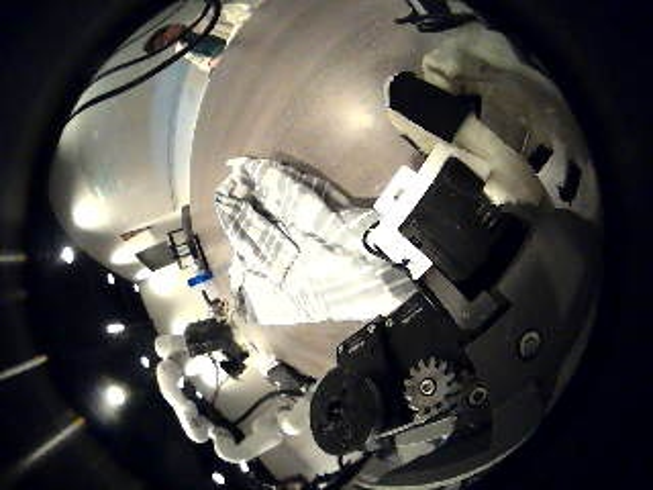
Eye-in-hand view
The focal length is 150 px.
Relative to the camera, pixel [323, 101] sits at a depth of 14 cm.
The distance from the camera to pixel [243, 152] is 27 cm.
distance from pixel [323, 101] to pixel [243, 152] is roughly 21 cm
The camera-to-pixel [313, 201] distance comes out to 15 cm.
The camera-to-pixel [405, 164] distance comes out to 12 cm.
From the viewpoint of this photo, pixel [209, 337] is 34 cm away.
